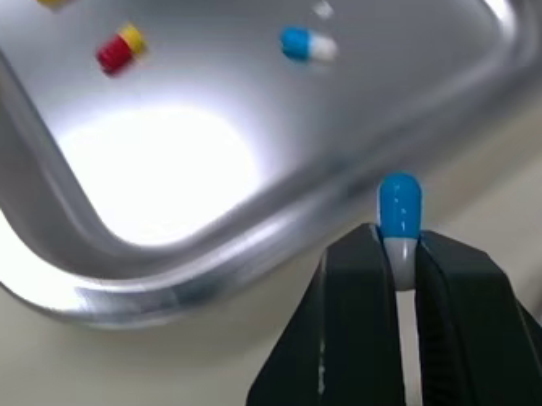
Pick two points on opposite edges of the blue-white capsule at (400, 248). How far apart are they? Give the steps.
True span ≈ 2.0 cm
Edges: (400, 173), (400, 290)
Span in pixels = 290 - 173 = 117 px
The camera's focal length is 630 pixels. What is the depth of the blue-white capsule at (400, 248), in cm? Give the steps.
Distance from the camera = focal length * true span / span in pixels = 630 * 2.0 / 117 = 10.8 cm
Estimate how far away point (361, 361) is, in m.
0.066
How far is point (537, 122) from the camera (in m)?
0.209
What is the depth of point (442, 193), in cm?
19.7
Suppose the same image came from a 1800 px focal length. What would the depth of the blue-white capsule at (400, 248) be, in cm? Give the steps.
Distance from the camera = focal length * true span / span in pixels = 1800 * 2.0 / 117 = 30.8 cm
